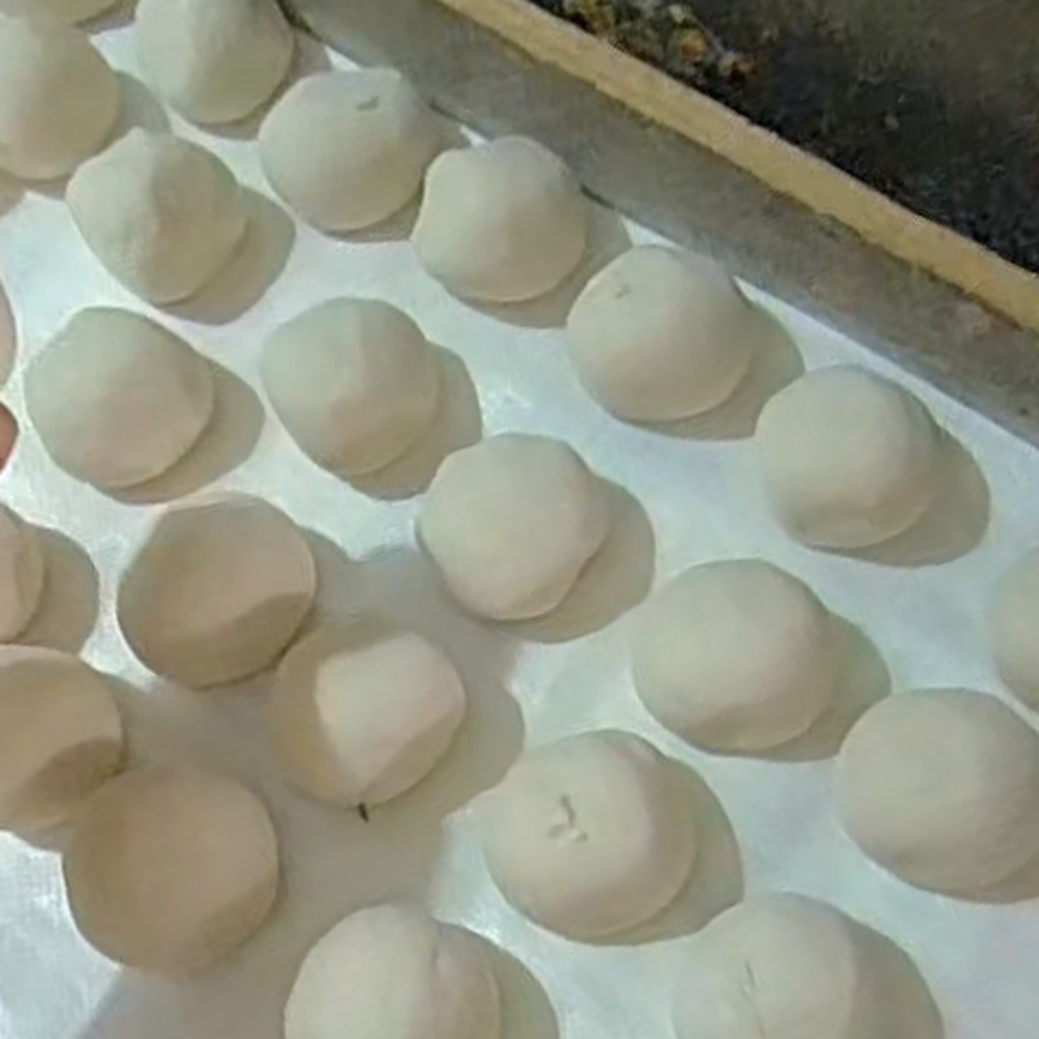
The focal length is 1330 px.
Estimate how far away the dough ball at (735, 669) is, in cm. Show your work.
Endpoints: (630, 654), (842, 654)
Actual span ~ 6.1 cm
Span in pixels = 842 - 630 = 212 px
Depth = focal length * actual span / span in pixels = 1330 * 6.1 / 212 = 38.3 cm
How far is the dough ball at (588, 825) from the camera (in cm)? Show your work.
Endpoints: (478, 837), (700, 837)
Actual span ~ 6.0 cm
Span in pixels = 700 - 478 = 222 px
Depth = focal length * actual span / span in pixels = 1330 * 6.0 / 222 = 35.9 cm
